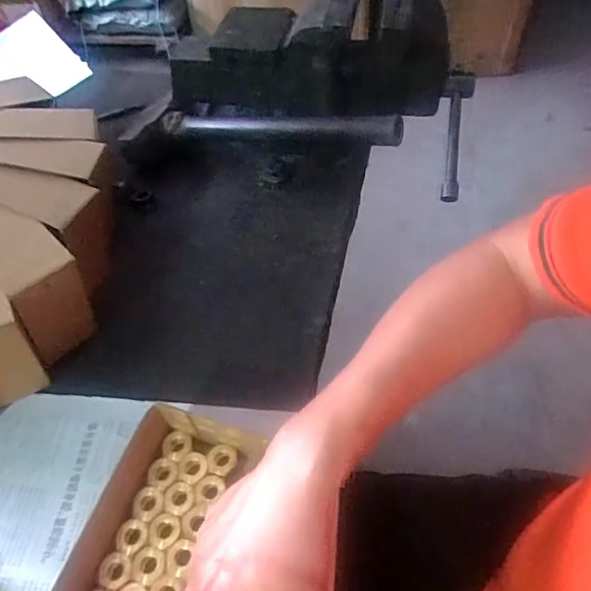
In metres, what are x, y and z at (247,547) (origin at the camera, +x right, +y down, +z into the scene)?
(-0.026, 0.132, 0.283)

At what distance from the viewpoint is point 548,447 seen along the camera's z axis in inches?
43.92

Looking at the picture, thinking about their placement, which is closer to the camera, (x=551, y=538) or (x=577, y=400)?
(x=551, y=538)

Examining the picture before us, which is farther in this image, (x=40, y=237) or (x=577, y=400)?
(x=577, y=400)

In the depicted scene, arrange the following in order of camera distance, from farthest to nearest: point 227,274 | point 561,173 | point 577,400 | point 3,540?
point 561,173 > point 577,400 > point 227,274 > point 3,540

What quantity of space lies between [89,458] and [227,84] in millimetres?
413

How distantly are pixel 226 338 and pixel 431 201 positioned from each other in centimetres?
115.2

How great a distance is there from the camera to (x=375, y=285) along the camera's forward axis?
64.37 inches

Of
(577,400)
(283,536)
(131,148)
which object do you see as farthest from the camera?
(577,400)

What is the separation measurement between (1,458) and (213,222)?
30.0 cm

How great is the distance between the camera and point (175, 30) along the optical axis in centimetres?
163.1

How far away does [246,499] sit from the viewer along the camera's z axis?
0.30 meters

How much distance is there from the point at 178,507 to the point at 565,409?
3.178ft

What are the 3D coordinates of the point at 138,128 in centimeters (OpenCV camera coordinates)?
(-18.8, -20.0, 60.8)

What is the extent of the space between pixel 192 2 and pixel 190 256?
1.39 m

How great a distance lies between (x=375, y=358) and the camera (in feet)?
1.07

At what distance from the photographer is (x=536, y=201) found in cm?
165.0

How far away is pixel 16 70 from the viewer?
2.117ft

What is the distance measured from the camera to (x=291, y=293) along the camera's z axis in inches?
20.27

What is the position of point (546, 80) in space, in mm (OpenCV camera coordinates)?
(882, -766, 1835)

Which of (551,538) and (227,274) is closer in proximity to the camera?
(551,538)

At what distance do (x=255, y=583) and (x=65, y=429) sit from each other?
0.23 m

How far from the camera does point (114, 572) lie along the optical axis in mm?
355
